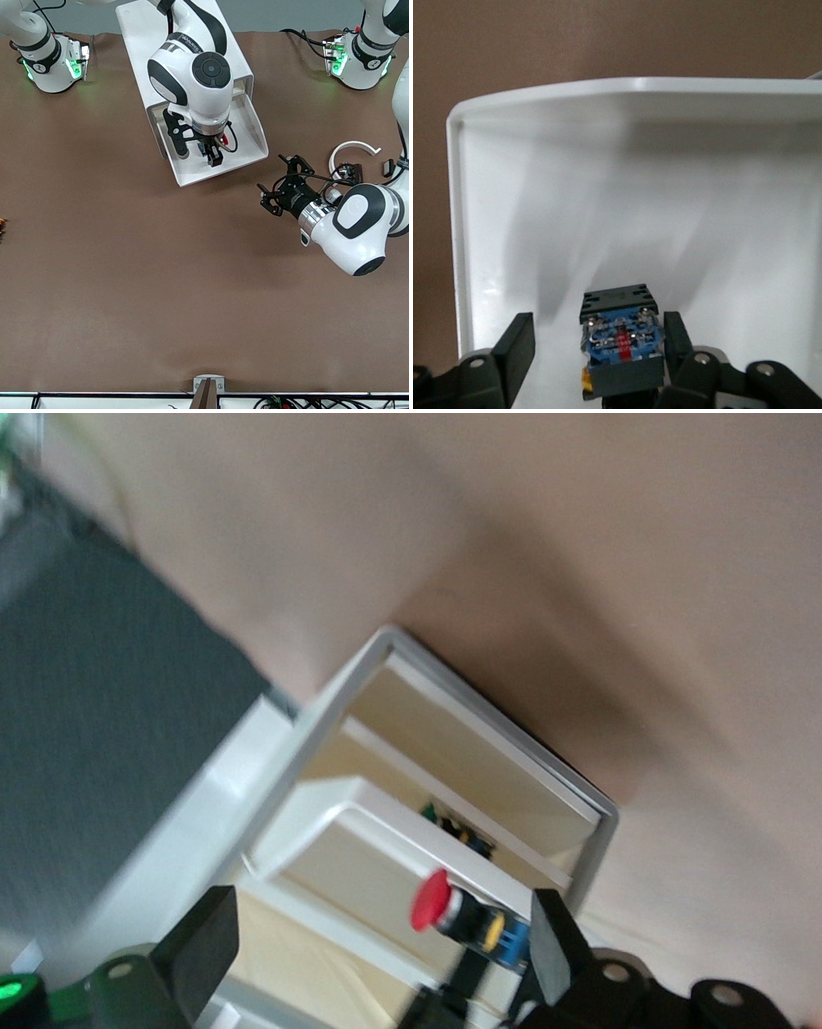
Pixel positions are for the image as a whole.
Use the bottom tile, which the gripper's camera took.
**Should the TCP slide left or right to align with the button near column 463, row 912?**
right

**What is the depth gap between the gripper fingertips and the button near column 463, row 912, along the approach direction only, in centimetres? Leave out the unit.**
13.2

